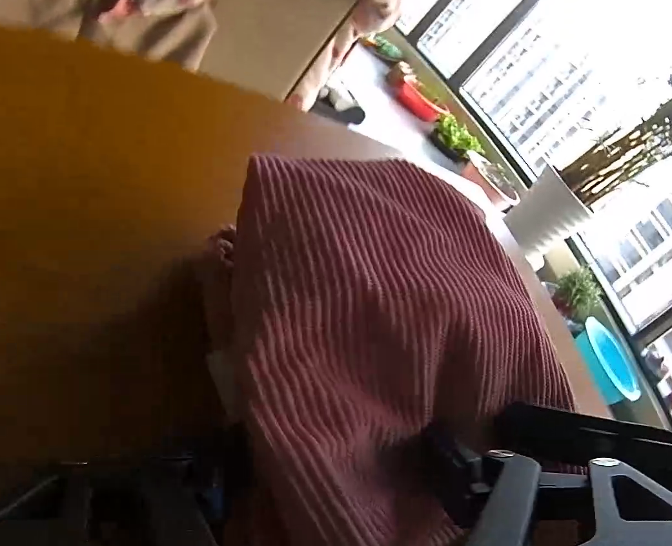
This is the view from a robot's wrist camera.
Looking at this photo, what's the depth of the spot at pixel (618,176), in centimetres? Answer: 175.2 centimetres or so.
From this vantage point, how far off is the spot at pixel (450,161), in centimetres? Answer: That's 245.3 centimetres.
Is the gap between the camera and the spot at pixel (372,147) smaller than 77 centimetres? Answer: Yes
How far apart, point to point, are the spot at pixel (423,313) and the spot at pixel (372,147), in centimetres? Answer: I'd say 32.0 centimetres.
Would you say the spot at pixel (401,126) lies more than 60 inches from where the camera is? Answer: Yes
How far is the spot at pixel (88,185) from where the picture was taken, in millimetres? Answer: Close to 208 millimetres.
